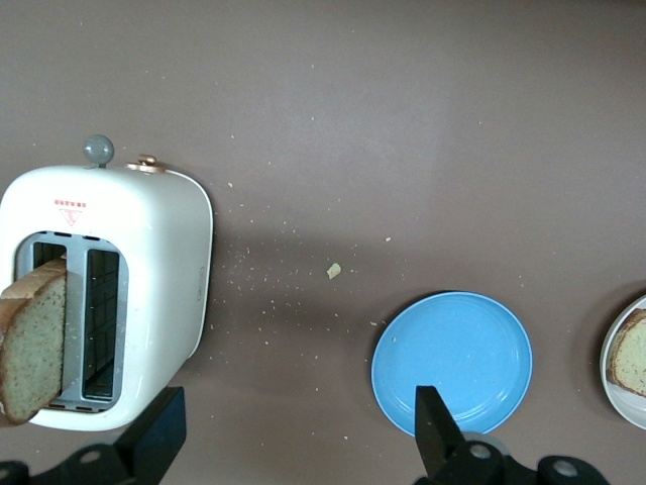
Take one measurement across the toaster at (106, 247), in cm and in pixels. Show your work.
Actual size: about 24.2 cm
Opposite edges: (106, 138), (106, 429)
Size in the image = 429 - 138 = 291 px
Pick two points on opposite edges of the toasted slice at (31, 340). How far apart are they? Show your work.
Actual size: about 11.0 cm
Opposite edges: (29, 419), (33, 270)
Size in the image = sqrt((33 - 29)^2 + (419 - 270)^2) = 149 px
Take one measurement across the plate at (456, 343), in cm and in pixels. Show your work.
Actual size: about 19.7 cm
Opposite edges: (372, 365), (530, 360)
Size in the image = sqrt((530 - 372)^2 + (365 - 360)^2) = 158 px
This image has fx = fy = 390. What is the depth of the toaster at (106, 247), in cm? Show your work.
Distance from the camera = focal length * actual size / size in the image = 390 * 24.2 / 291 = 32.4 cm
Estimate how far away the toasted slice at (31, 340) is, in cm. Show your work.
Distance from the camera = focal length * actual size / size in the image = 390 * 11.0 / 149 = 28.8 cm
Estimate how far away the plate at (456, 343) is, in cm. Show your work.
Distance from the camera = focal length * actual size / size in the image = 390 * 19.7 / 158 = 48.6 cm
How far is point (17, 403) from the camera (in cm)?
27.3
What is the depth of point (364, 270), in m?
0.477
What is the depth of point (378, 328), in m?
0.490
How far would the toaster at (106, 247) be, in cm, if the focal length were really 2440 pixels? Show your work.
Distance from the camera = focal length * actual size / size in the image = 2440 * 24.2 / 291 = 202.9 cm
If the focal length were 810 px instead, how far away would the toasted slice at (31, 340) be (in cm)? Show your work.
Distance from the camera = focal length * actual size / size in the image = 810 * 11.0 / 149 = 59.8 cm
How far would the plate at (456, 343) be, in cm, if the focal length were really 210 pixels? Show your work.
Distance from the camera = focal length * actual size / size in the image = 210 * 19.7 / 158 = 26.2 cm
